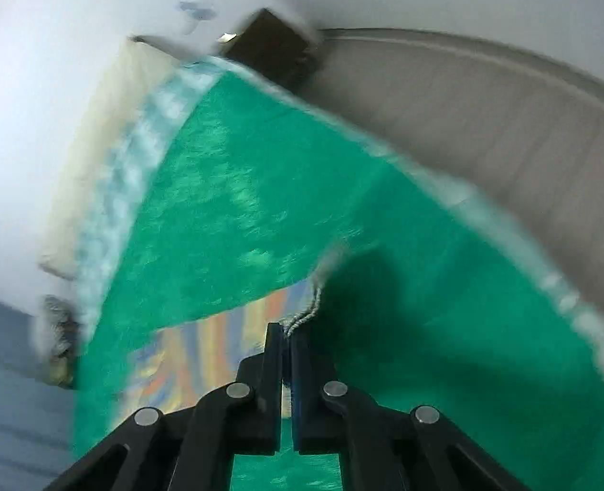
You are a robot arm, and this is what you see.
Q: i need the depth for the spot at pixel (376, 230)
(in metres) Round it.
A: 0.18 m or so.
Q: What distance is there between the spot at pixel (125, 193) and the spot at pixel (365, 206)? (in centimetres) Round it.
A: About 136 cm.
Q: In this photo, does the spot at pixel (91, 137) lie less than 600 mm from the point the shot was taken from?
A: no
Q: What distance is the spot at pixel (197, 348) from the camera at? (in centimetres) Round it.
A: Close to 28 cm.
